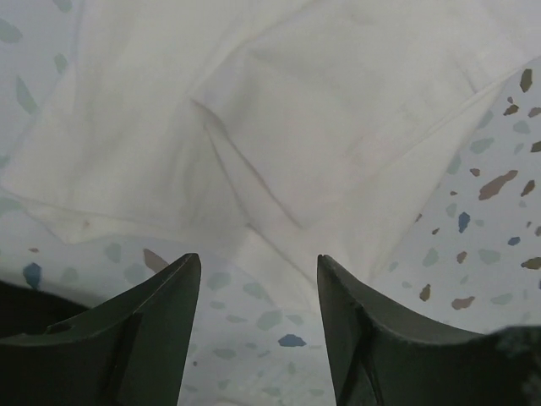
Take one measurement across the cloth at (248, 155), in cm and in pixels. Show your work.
Actual size ≈ 26.6 cm
Opposite edges: (14, 155), (451, 155)
Size in the image = 451 - 14 = 437 px
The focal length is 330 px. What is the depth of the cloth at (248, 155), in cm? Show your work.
Depth = focal length × actual size / size in the image = 330 × 26.6 / 437 = 20.1 cm
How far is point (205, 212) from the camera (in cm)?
20.8
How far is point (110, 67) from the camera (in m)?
0.175
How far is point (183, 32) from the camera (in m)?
0.173
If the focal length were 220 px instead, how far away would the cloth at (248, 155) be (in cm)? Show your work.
Depth = focal length × actual size / size in the image = 220 × 26.6 / 437 = 13.4 cm
